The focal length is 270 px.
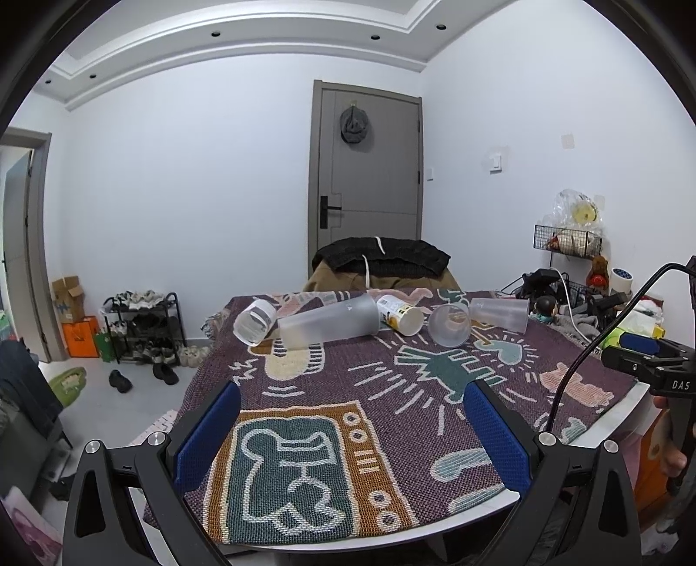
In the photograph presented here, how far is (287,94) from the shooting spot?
1486mm

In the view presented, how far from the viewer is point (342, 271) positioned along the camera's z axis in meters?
0.923

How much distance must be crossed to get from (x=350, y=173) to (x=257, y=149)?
2.302 ft

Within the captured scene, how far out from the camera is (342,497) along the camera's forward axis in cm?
19.9

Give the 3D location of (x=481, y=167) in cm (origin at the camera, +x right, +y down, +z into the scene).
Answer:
(75.1, -77.3, 126.5)

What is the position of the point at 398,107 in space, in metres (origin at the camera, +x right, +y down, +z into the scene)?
(0.380, -1.550, 1.693)

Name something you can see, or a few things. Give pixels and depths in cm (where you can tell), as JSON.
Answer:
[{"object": "tall frosted cup", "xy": [329, 321], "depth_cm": 50.0}, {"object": "white printed paper cup", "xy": [399, 315], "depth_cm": 53.8}, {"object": "small clear cup", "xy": [255, 321]}]

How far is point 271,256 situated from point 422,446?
1778mm

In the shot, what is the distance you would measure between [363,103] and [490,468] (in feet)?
7.221

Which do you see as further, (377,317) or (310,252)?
(310,252)

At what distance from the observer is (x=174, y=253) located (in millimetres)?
1631

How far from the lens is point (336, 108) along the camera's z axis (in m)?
1.599

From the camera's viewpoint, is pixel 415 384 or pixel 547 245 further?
pixel 547 245

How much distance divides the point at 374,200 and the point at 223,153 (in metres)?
1.170

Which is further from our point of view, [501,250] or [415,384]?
[501,250]

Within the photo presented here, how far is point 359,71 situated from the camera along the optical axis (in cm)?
152.5

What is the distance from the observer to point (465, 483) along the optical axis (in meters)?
0.205

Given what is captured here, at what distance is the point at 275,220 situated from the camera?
1.773m
